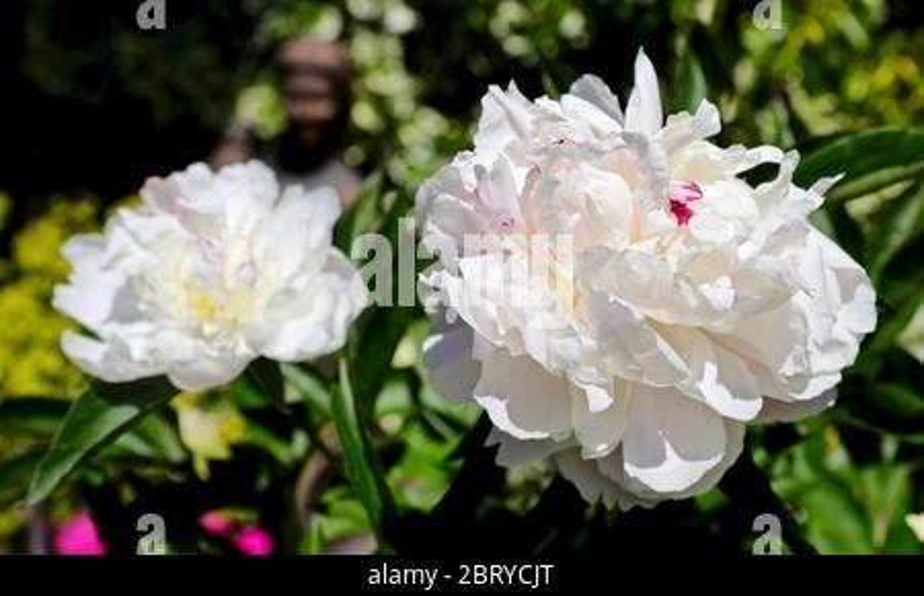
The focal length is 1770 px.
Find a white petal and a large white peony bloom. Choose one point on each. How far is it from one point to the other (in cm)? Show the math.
White petal: at (670, 440), depth ≈ 62.3 cm
Large white peony bloom: at (631, 288), depth ≈ 61.3 cm
Gap across the image ≈ 5.5 cm
Depth gap = 62.3 - 61.3 = 1.0 cm
Total distance = sqrt(gap across the image^2 + depth gap^2) = sqrt(5.5^2 + 1.0^2) = 5.6 cm
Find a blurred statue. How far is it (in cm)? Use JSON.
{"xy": [304, 120], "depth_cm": 193.3}
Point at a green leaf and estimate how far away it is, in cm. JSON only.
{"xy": [362, 459], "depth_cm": 73.7}
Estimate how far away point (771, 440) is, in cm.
84.3
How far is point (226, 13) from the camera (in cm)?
259.7
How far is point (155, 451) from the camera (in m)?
0.874
